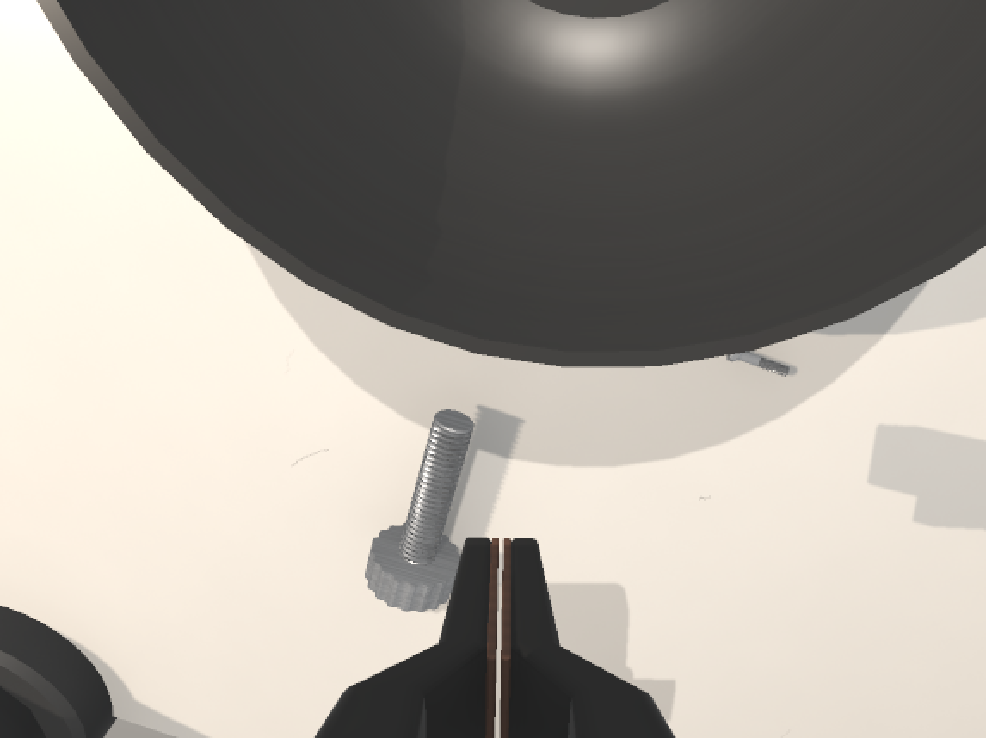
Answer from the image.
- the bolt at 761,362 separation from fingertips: 121 mm
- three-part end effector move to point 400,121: 22 mm to the left / 66 mm up / 78 mm forward
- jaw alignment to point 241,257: 74 mm to the left / 30 mm up
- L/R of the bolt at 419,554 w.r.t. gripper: Left
